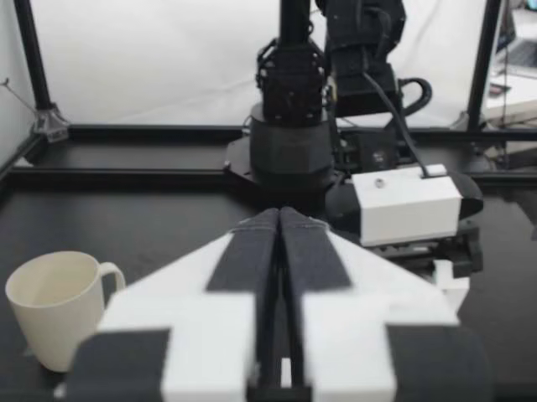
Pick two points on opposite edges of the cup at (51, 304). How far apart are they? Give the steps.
Physical span ~ 8.5 cm
Endpoints: (27, 339), (87, 254)
Span in pixels = sqrt((87 - 27)**2 + (339 - 254)**2) = 104 px
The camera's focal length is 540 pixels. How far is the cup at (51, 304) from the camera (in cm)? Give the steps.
Depth = focal length * physical span / span in pixels = 540 * 8.5 / 104 = 44.1 cm
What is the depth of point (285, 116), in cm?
66.4
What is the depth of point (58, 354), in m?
0.453
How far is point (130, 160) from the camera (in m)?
0.815
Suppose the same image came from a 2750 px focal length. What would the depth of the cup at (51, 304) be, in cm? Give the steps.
Depth = focal length * physical span / span in pixels = 2750 * 8.5 / 104 = 224.8 cm
